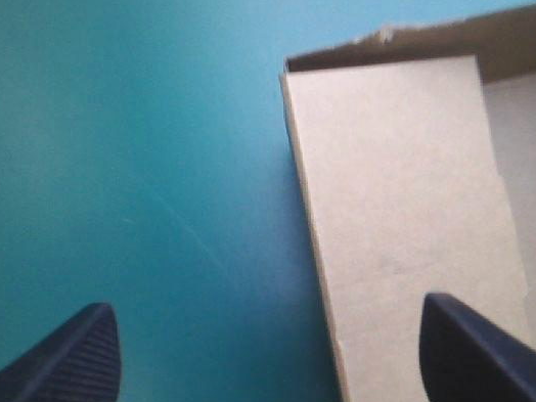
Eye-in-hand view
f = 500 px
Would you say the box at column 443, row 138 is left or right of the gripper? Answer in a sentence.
The side of the gripper that the box is on is the right.
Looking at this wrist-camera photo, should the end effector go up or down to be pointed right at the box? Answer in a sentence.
To aim directly at the box, the end effector must shift, in its own camera frame, up.
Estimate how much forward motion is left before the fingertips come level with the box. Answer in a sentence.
The fingertips would draw even with the box after a forward move of 12.1 cm.
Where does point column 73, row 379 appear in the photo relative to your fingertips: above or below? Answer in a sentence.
Point column 73, row 379 appears below the fingertips in the photo.
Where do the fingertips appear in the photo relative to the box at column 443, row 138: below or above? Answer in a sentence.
In the photo, the fingertips are below the box at column 443, row 138.
